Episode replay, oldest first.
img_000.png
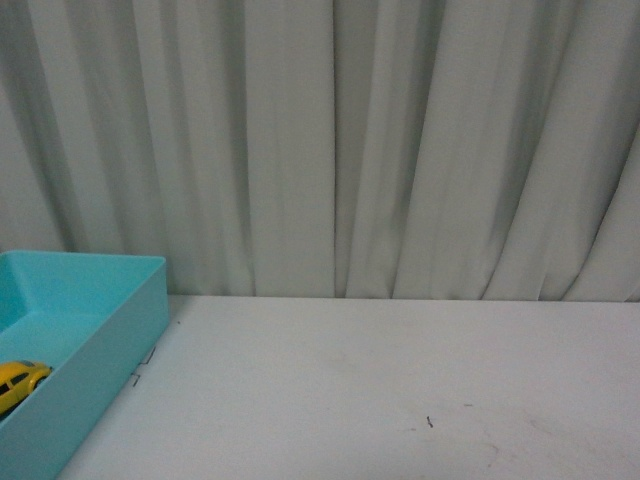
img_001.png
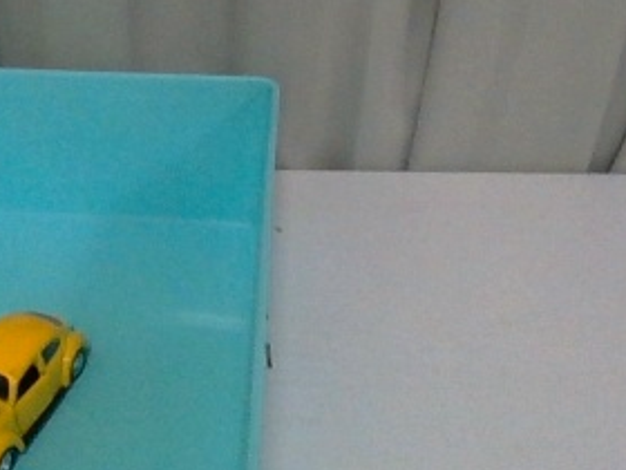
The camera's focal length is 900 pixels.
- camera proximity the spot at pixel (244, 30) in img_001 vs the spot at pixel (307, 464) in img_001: The spot at pixel (307, 464) in img_001
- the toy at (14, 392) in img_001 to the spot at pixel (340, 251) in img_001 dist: 26 centimeters
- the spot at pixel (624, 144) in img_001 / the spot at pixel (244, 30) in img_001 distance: 28 centimeters
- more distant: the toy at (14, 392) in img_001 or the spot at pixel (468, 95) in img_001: The spot at pixel (468, 95) in img_001
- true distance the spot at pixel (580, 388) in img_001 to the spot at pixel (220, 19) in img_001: 30 centimeters
